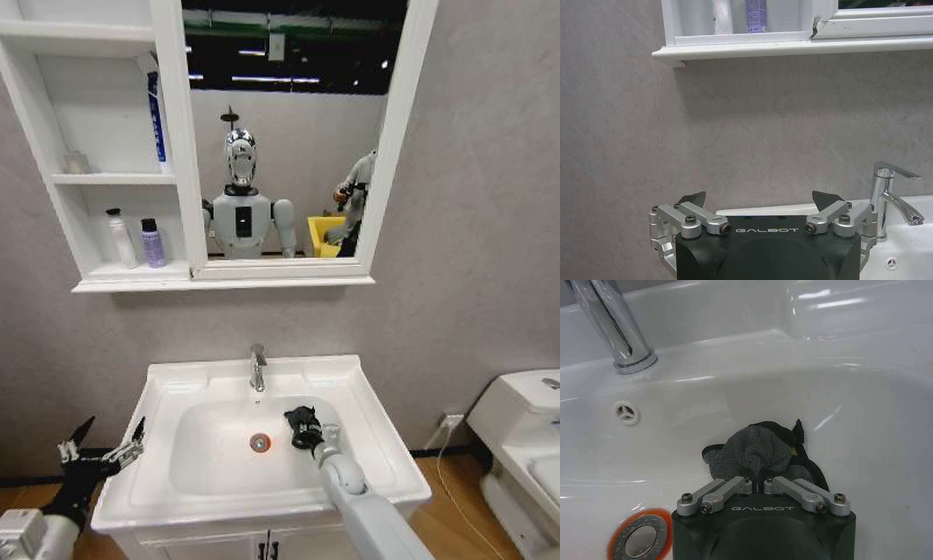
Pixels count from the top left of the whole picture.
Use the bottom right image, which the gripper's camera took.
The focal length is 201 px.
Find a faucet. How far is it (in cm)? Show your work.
Pixel: (613, 327)
Opposite edges: (596, 329), (629, 310)
Apparent span = √((629 − 596)² + (329 − 310)²) = 38 px
Actual span ≈ 4.1 cm
Depth = focal length × actual span ÷ apparent span = 201 × 4.1 ÷ 38 = 21.7 cm
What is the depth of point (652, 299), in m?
0.22
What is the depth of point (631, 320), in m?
0.22
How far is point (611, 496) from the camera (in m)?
0.27
